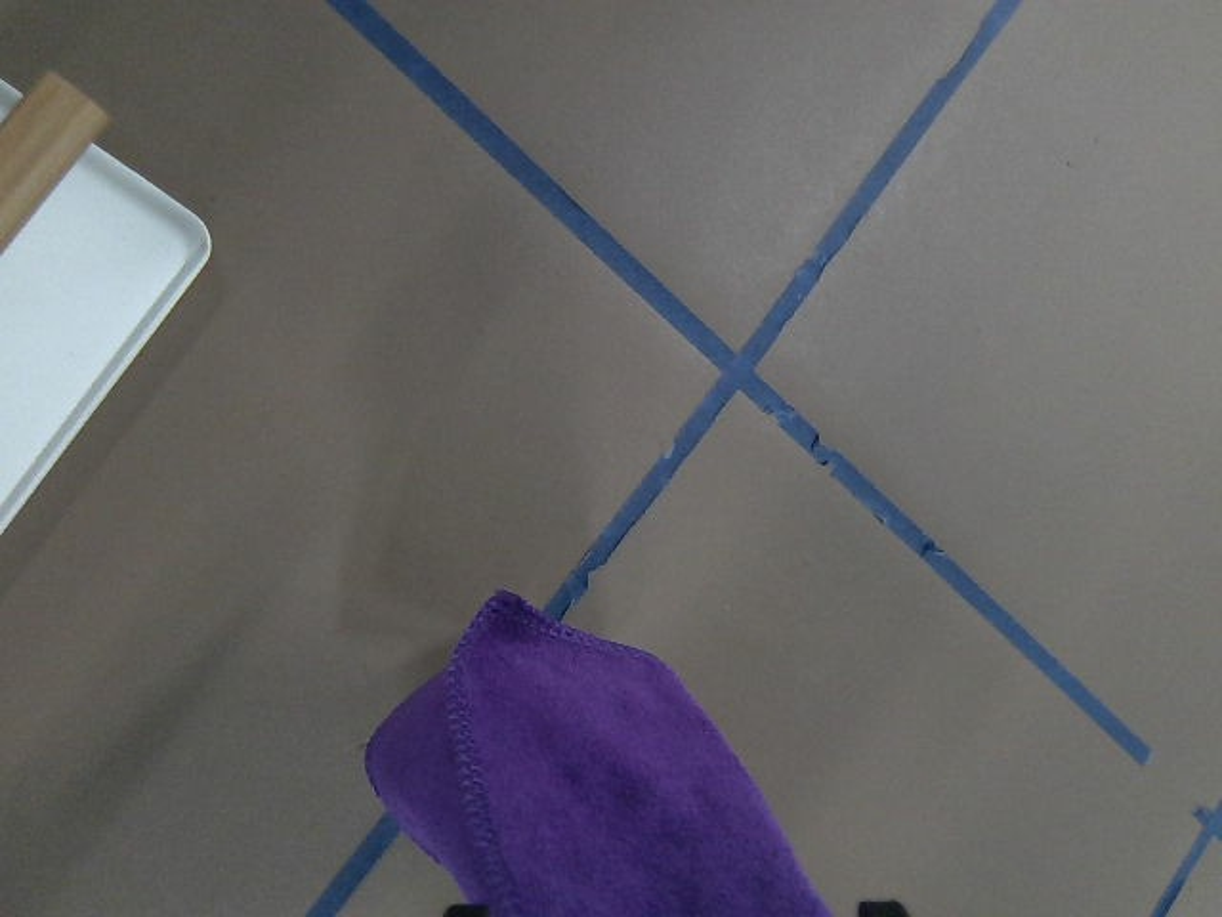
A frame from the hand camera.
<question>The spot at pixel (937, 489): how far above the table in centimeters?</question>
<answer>It's 0.0 cm up.</answer>
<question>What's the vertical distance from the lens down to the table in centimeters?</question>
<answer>The camera is at 33.4 cm.</answer>
